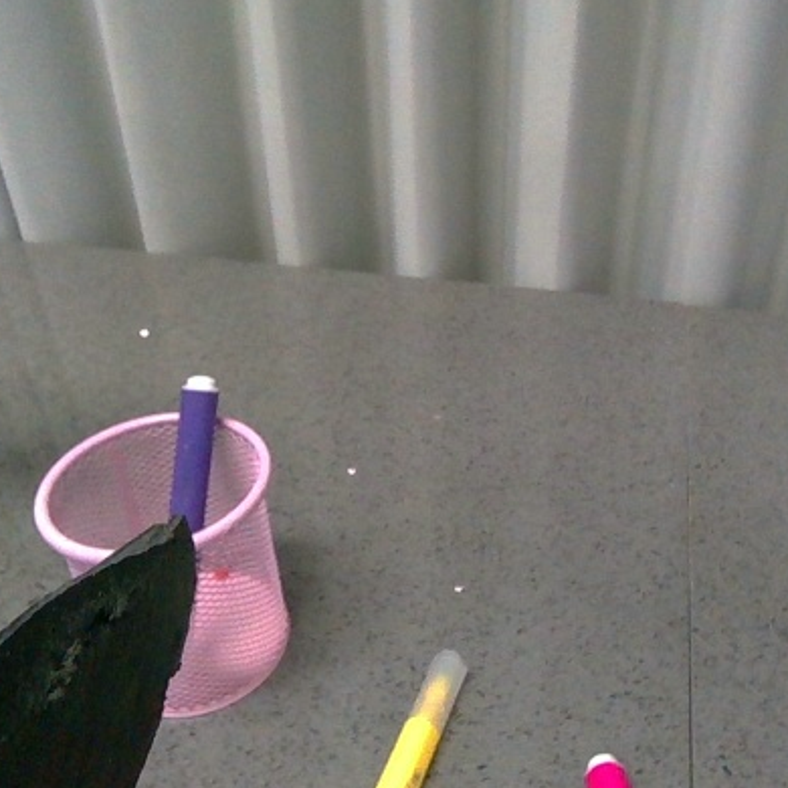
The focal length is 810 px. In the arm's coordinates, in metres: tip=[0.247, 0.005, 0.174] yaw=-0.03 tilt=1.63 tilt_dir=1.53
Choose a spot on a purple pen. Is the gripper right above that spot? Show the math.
Purple pen: pixel (197, 423)
Going straight down, the gripper lands: below the picture
Gap right in the picture: about -0.114 m
Gap up in the picture: about 0.204 m
Picture right, in the arm's axes = (cos(yaw), sin(yaw)) = (cos(-0.03), sin(-0.03)) = (1.000, -0.030)
Picture up, in the arm's axes = (-sin(yaw), cos(yaw)) = (0.030, 1.000)
Move = gap right * picture right + gap up * picture up = -0.114 * (1.000, -0.030) + 0.204 * (0.030, 1.000) = (-0.108, 0.207) m
Goal = tip + move = (0.247, 0.005) + (-0.108, 0.207) = (0.139, 0.212) m
Length of the move = sqrt((-0.108)^2 + 0.207^2) = 0.233 m
Lined up (within 0.02 m)? 0.233 >= 0.02, so no
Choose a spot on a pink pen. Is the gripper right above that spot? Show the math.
Pink pen: pixel (605, 776)
Going straight down, the gripper lands: below the picture
Gap right in the picture: about 0.042 m
Gap up in the picture: about 0.120 m
Picture right, in the arm's axes = (cos(yaw), sin(yaw)) = (cos(-0.03), sin(-0.03)) = (1.000, -0.030)
Picture up, in the arm's axes = (-sin(yaw), cos(yaw)) = (0.030, 1.000)
Move = gap right * picture right + gap up * picture up = 0.042 * (1.000, -0.030) + 0.120 * (0.030, 1.000) = (0.046, 0.119) m
Goal = tip + move = (0.247, 0.005) + (0.046, 0.119) = (0.293, 0.124) m
Length of the move = sqrt(0.046^2 + 0.119^2) = 0.128 m
Lined up (within 0.02 m)? 0.128 >= 0.02, so no
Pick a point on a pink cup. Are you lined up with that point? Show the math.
Pink cup: pixel (106, 491)
Going straight down, the gripper lands: below the picture
Gap right in the picture: about -0.159 m
Gap up in the picture: about 0.203 m
Picture right, in the arm's axes = (cos(yaw), sin(yaw)) = (cos(-0.03), sin(-0.03)) = (1.000, -0.030)
Picture up, in the arm's axes = (-sin(yaw), cos(yaw)) = (0.030, 1.000)
Move = gap right * picture right + gap up * picture up = -0.159 * (1.000, -0.030) + 0.203 * (0.030, 1.000) = (-0.153, 0.208) m
Goal = tip + move = (0.247, 0.005) + (-0.153, 0.208) = (0.094, 0.213) m
Length of the move = sqrt((-0.153)^2 + 0.208^2) = 0.258 m
Lined up (within 0.02 m)? 0.258 >= 0.02, so no
